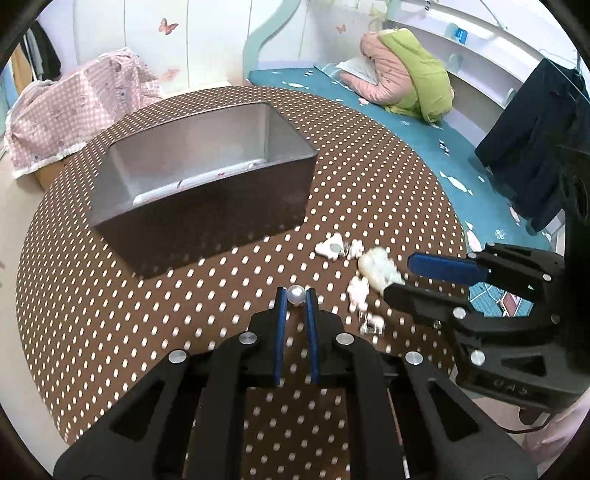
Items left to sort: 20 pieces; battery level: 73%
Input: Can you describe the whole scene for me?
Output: A robot gripper reaches over a round surface covered in brown fabric with white dots, where an open metal box sits near some small white trinkets. A second gripper comes in from the right. Behind them are a bed with teal bedding, a pink and green bundle, and some dark clothing hanging up.
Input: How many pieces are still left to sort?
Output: There are 20 pieces left to sort.
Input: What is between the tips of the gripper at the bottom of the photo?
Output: A small, shiny white bead
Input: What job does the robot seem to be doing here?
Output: Picking up small trinkets
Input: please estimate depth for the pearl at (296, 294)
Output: 13.2 centimetres.
